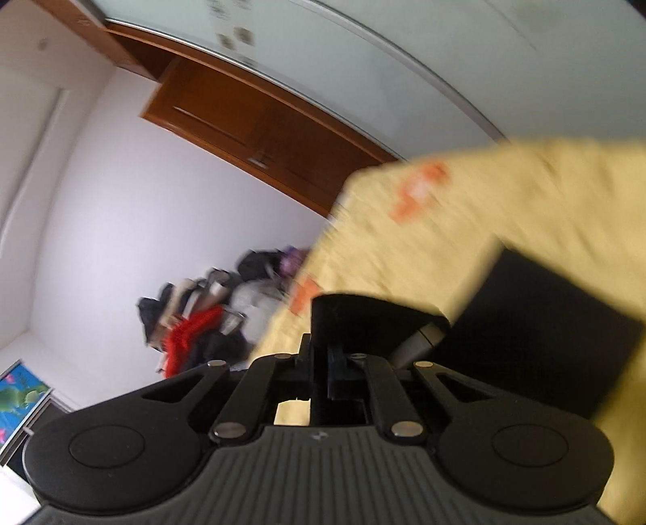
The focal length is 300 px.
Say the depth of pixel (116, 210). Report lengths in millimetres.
~2142 millimetres
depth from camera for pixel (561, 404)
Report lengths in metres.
~0.091 metres
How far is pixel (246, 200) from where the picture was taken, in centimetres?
~230.3 centimetres
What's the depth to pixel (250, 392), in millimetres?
~71 millimetres
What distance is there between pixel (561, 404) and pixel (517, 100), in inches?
~23.7 inches
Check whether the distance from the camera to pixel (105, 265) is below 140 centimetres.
no
